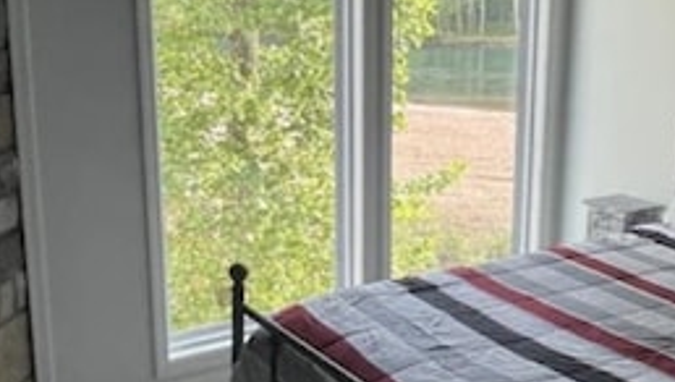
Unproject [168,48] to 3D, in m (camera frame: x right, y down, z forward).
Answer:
(-0.63, -0.53, 3.41)

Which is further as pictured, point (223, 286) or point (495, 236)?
point (495, 236)

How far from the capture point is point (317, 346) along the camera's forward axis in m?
2.41

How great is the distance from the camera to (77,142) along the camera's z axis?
3.19 metres

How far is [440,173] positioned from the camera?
4.24m

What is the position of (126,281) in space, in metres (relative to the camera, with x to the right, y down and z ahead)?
(-0.78, 0.34, 3.37)

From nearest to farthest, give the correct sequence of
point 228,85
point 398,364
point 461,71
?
point 398,364
point 228,85
point 461,71

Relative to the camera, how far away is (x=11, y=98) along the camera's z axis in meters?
3.03

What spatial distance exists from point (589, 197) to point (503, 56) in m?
0.79

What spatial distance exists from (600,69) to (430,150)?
0.88m

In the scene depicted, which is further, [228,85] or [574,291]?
[228,85]

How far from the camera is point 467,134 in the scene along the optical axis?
14.1 ft

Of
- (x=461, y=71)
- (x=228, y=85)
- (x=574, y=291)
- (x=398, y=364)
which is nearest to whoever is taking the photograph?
(x=398, y=364)

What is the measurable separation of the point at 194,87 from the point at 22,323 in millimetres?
1070

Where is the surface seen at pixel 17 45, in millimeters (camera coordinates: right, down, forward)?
(-1047, -474, 3015)

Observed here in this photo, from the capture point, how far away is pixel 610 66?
13.5 ft

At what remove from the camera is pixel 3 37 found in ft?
9.77

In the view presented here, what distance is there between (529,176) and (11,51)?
8.23 feet

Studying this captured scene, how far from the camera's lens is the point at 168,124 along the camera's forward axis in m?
3.47

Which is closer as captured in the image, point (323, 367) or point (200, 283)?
point (323, 367)

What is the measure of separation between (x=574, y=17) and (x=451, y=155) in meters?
0.88

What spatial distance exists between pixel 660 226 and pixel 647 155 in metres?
0.62

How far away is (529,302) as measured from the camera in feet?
8.83
